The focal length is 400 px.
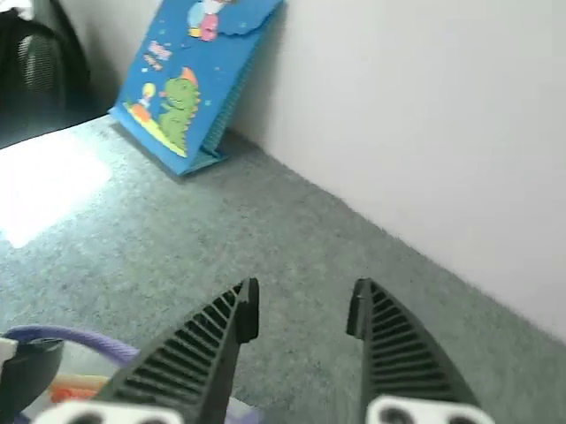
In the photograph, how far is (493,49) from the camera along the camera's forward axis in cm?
35.3

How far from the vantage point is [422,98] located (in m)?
0.416

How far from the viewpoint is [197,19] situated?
0.515 metres

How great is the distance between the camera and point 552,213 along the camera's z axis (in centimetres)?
38.2

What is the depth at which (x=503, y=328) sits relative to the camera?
0.435m

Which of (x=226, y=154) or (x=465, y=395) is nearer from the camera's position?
(x=465, y=395)

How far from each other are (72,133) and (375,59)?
17.27 inches

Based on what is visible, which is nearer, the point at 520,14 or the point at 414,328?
the point at 414,328

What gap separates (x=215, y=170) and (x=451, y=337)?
1.195 ft

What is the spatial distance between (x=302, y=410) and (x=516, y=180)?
11.68 inches

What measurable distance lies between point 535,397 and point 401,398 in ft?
1.311

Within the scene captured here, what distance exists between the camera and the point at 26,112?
1.945 ft

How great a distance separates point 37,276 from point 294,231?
0.930ft

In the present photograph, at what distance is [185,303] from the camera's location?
41.4 centimetres

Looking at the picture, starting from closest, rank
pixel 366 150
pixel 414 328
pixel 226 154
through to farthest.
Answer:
pixel 414 328 → pixel 366 150 → pixel 226 154

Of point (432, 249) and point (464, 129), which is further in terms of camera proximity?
point (432, 249)

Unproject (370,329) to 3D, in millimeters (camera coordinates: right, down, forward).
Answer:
(20, 29, 100)

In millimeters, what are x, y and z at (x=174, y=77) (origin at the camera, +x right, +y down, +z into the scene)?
(-158, -184, 542)

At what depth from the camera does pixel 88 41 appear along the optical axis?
2.631 ft

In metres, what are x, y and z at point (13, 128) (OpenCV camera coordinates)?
(-0.416, -0.126, 0.598)

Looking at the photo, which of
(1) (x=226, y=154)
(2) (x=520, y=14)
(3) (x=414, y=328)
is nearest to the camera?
(3) (x=414, y=328)

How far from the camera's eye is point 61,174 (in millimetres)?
522

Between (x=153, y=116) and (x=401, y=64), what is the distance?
344 mm
